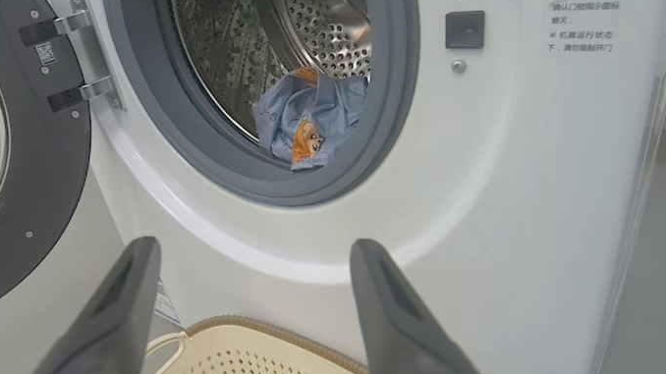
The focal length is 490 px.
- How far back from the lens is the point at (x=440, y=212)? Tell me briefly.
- 37.9 cm, roughly.
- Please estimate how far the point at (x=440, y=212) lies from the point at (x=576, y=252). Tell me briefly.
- Roughly 9.0 cm.
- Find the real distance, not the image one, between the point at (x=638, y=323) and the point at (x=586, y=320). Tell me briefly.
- I'd say 44.6 cm.
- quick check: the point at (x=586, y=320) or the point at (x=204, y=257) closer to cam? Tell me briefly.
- Pretty sure it's the point at (x=586, y=320).
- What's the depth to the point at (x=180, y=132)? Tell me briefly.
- It's 51.8 cm away.
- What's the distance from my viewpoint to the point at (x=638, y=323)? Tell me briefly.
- Estimated at 71.6 cm.
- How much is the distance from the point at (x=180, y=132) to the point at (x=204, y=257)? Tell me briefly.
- Somewhere around 16.1 cm.
